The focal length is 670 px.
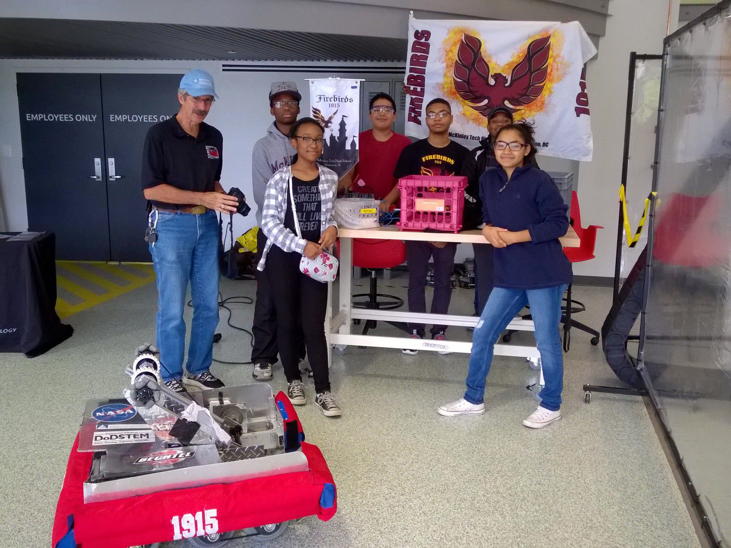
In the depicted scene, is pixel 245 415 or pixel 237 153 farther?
pixel 237 153

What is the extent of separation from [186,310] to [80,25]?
235cm

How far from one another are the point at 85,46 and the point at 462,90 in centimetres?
370

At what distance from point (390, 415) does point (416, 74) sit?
2642 mm

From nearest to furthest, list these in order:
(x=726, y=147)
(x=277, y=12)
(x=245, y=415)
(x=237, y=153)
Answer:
1. (x=726, y=147)
2. (x=245, y=415)
3. (x=277, y=12)
4. (x=237, y=153)

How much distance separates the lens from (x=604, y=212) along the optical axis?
668cm

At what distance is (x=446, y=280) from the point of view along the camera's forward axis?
4.59 metres

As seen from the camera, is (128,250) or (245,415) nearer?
(245,415)

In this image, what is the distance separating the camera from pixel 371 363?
14.7 ft

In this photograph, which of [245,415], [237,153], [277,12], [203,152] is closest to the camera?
[245,415]

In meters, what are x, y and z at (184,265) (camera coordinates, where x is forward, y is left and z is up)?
(3.62, 0.98, 0.05)

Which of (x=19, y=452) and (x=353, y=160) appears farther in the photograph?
(x=353, y=160)

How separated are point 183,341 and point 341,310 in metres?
1.21

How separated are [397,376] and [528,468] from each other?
132 centimetres

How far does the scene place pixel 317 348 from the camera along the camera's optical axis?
12.0ft

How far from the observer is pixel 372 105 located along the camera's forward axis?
439 cm

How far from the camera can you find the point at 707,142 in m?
2.63

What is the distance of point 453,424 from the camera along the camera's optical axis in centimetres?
351

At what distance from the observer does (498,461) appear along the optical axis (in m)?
3.11

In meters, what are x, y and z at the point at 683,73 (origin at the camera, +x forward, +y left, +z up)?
(3.14, -1.48, 0.94)

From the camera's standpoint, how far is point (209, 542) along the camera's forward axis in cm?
243

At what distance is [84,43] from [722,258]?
5.71 m

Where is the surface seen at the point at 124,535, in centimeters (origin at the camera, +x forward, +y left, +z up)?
(213, 77, -83)
